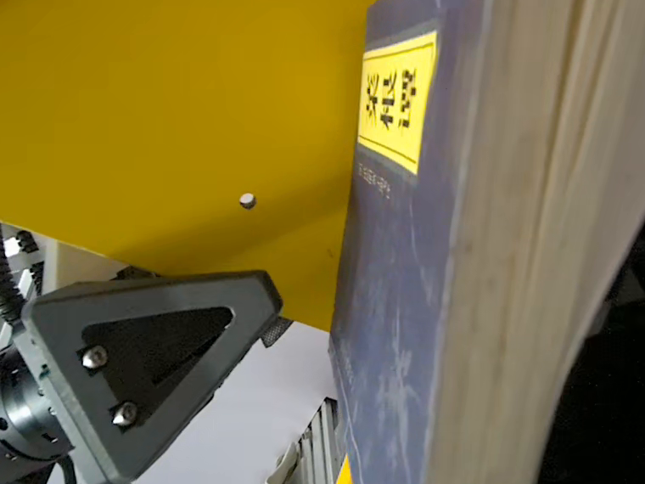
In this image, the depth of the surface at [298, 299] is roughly 24.5 cm.
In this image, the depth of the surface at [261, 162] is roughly 22.9 cm.
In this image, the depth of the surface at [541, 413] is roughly 6.4 cm.
